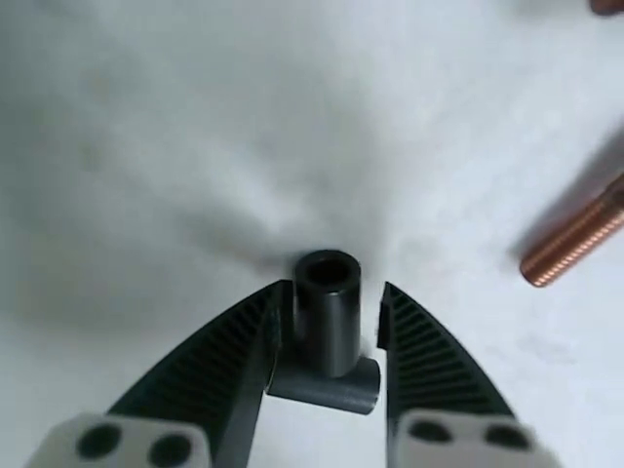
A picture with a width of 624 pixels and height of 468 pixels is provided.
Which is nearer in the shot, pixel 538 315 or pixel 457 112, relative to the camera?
pixel 457 112

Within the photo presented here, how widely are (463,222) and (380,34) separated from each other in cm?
5.1

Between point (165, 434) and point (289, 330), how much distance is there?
0.059 meters

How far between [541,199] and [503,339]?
0.170 feet

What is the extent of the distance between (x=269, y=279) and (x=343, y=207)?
0.105 ft

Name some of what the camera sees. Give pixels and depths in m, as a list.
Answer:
- upright black sleeve [329,310]: 0.115 m
- copper bolt [575,243]: 0.109 m

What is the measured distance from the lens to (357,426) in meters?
0.169

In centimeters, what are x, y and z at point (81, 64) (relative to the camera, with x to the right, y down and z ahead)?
(-5.1, -3.6, 9.3)

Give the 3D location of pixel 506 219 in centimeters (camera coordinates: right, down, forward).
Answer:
(4.8, -0.4, 11.3)

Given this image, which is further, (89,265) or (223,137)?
(89,265)

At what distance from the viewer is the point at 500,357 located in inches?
5.68

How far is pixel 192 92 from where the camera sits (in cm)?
9.6

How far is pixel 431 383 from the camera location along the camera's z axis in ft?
0.293

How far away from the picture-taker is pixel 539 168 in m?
0.105

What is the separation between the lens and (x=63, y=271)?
0.127 metres

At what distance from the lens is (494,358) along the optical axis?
14.5 cm

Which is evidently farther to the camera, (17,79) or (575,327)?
(575,327)

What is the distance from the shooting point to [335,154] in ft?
0.341
